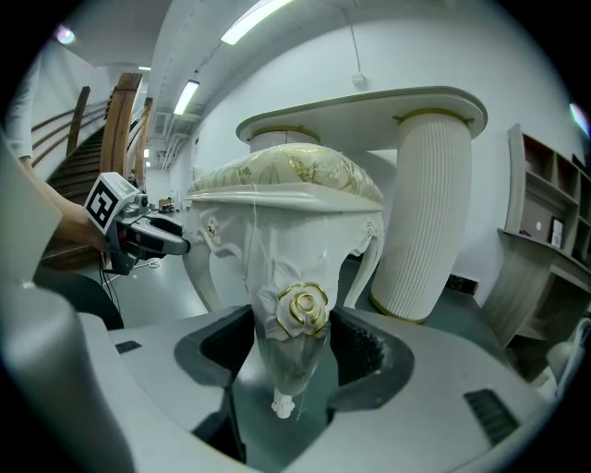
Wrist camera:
Depth reading at the spot at (241, 128)? Use a full sentence.
The spot at (241, 128) lies at roughly 0.57 metres from the camera.
Say the depth of the spot at (222, 118). Use a full sentence.
The spot at (222, 118) has a depth from the camera of 1.74 metres.
Please report the distance between the lens and the spot at (195, 145). Use a full sentence.
Looking through the camera, the spot at (195, 145) is about 2.64 metres away.
The spot at (317, 131) is less than 1 metre from camera, true? Answer yes or no.
yes
